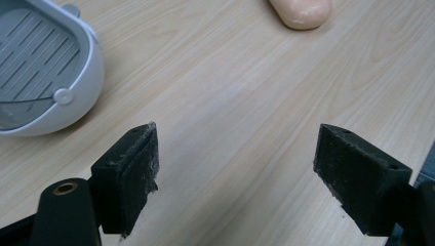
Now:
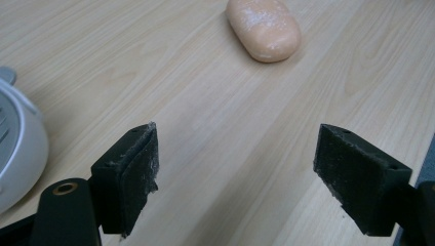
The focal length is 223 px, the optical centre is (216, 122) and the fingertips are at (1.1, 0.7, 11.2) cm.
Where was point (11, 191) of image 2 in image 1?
[76, 104]
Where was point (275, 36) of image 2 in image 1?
[309, 3]
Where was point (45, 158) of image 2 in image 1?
[100, 88]
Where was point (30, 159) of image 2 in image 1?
[93, 79]
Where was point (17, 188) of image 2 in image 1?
[81, 103]
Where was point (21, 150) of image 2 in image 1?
[88, 69]
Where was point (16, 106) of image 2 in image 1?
[87, 33]
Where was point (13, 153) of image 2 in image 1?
[83, 70]
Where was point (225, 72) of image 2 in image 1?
[258, 36]
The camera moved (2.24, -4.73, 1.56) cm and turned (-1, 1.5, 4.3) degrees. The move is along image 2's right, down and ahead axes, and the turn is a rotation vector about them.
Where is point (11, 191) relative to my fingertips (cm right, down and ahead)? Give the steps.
In image 1: (76, 104)
Lens distortion: small
With the camera's turn undone = (76, 104) rotated by (1, -1.5, -4.3) degrees = (66, 111)
Shift in y = 111 - 191 = -80 px
Pixels from centre = 111 - 122 = -11 px
Depth = (focal length * move down - pixels from centre * move ahead) / shift = (223 * (-4.73) - (-11) * 1.56) / (-80) = (-1054.79 - (-17.16)) / (-80) = -1037.63 / (-80) = 13.0 cm
Right of the camera = (x - centre x) * depth / focal length = (11 - 216) * 13.0 / 223 = -12.0 cm
Down from the camera = (y - centre y) * depth / focal length = (191 - 122) * 13.0 / 223 = 4.0 cm
From the fingertips = (right, down, depth) - fingertips = (-12.0, 4.0, 13.0) - (1.1, 0.7, 11.2) = (-13.1, 3.3, 1.8) cm
Would the fingertips close on that exact spot? no
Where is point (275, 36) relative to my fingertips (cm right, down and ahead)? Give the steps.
In image 1: (309, 3)
Lens distortion: small
With the camera's turn undone = (309, 3) rotated by (1, -1.5, -4.3) degrees = (294, -7)
Shift in y = -7 - 36 = -43 px
Pixels from centre = -7 - 122 = -129 px
Depth = (focal length * move down - pixels from centre * move ahead) / shift = (223 * (-4.73) - (-129) * 1.56) / (-43) = (-1054.79 - (-201.24)) / (-43) = -853.55 / (-43) = 19.8 cm
Right of the camera = (x - centre x) * depth / focal length = (275 - 216) * 19.8 / 223 = 5.2 cm
Down from the camera = (y - centre y) * depth / focal length = (36 - 122) * 19.8 / 223 = -7.6 cm
From the fingertips = (right, down, depth) - fingertips = (5.2, -7.6, 19.8) - (1.1, 0.7, 11.2) = (4.1, -8.3, 8.6) cm
Would the fingertips close on that exact spot? no
